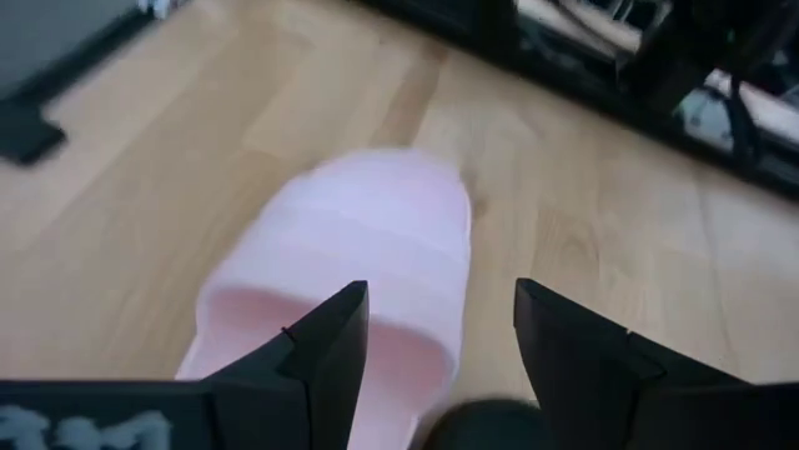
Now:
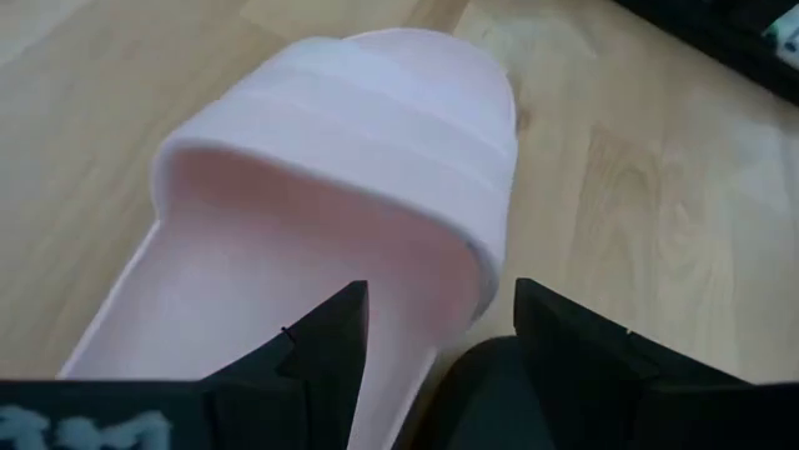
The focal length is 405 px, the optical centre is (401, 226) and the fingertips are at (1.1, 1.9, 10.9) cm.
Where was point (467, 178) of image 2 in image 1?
[431, 286]
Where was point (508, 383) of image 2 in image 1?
[478, 436]
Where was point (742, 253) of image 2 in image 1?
[670, 301]
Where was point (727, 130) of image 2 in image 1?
[651, 191]
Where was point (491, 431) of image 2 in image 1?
out of view
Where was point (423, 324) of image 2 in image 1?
[404, 402]
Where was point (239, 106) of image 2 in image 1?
[257, 250]
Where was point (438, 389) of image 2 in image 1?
[423, 448]
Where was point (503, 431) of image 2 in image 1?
out of view
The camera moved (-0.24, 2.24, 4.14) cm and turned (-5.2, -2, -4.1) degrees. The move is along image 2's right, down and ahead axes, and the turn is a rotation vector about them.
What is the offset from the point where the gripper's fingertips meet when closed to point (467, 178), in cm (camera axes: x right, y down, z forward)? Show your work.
Same point in image 1: (431, 286)
Lens distortion: small
Corrected for the turn = (431, 286) rotated by (5.2, 2, 4.1) degrees = (442, 251)
Shift in y = 251 − 178 = 73 px
Pixels from centre = 251 − 226 = 25 px
Depth = (focal length × move down − pixels from centre × move ahead) ÷ shift = (405 × 2.24 − 25 × 4.14) ÷ 73 = (907.2 − 103.5) ÷ 73 = 803.7 ÷ 73 = 11.0 cm
Right of the camera = (x − centre x) × depth ÷ focal length = (467 − 401) × 11.0 ÷ 405 = 1.8 cm
Down from the camera = (y − centre y) × depth ÷ focal length = (178 − 226) × 11.0 ÷ 405 = -1.3 cm
From the fingertips = (right, down, depth) − fingertips = (1.8, -1.3, 11.0) − (1.1, 1.9, 10.9) = (0.7, -3.2, 0.1) cm
Between the fingers? no
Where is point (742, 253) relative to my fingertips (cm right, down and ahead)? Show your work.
Same point in image 1: (670, 301)
Lens distortion: small
Corrected for the turn = (670, 301) rotated by (5.2, 2, 4.1) degrees = (682, 284)
Shift in x = 682 − 742 = -60 px
Pixels from centre = 682 − 401 = 281 px
Depth = (focal length × move right − pixels from centre × move ahead) ÷ shift = (405 × (-0.24) − 281 × 4.14) ÷ (-60) = (-97.2 − 1163.34) ÷ (-60) = -1260.54 ÷ (-60) = 21.0 cm
Right of the camera ≈ 17.9 cm
Down from the camera ≈ 1.4 cm
From the fingertips = (right, down, depth) − fingertips = (17.9, 1.4, 21.0) − (1.1, 1.9, 10.9) = (16.8, -0.5, 10.1) cm
Between the fingers? no
